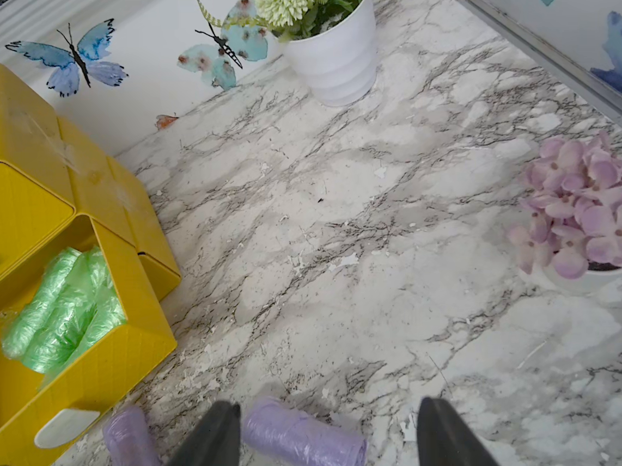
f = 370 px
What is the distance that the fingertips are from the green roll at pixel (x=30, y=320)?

approximately 0.364 m

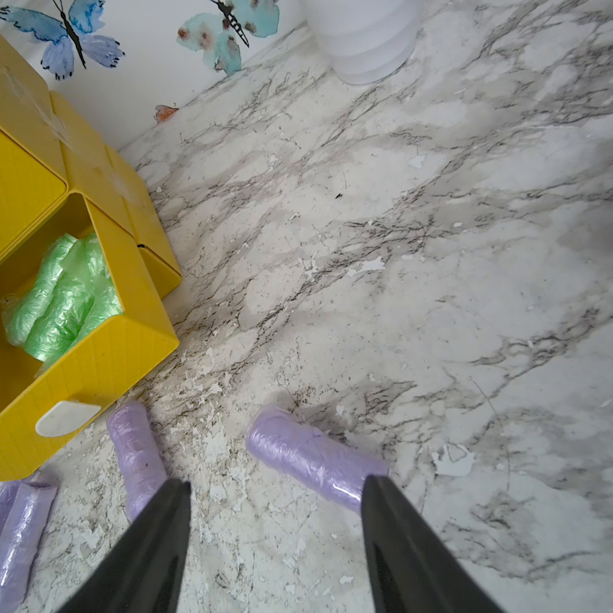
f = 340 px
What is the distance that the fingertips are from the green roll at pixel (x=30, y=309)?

approximately 0.296 m

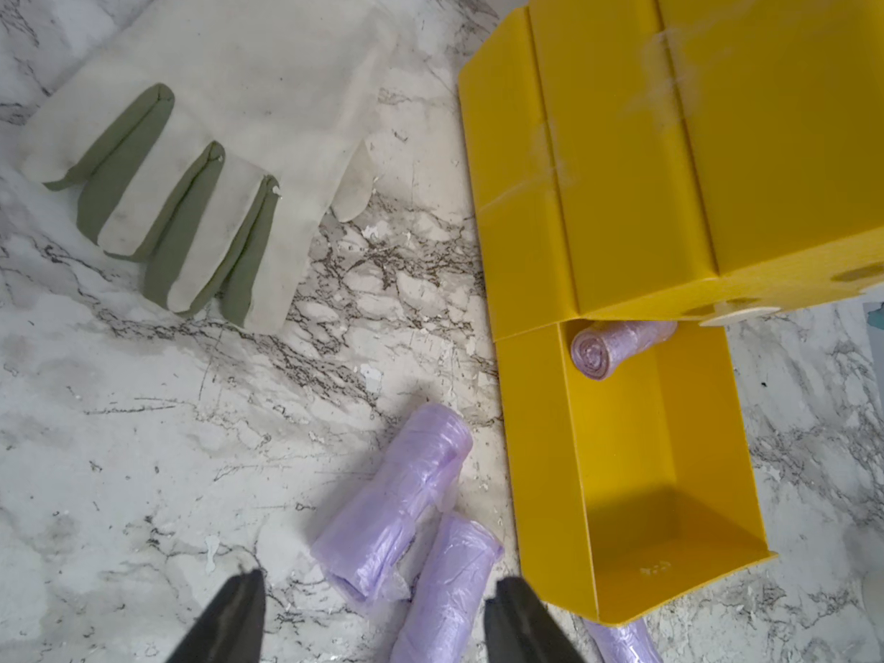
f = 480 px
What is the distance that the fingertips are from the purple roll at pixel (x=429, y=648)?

approximately 0.189 m

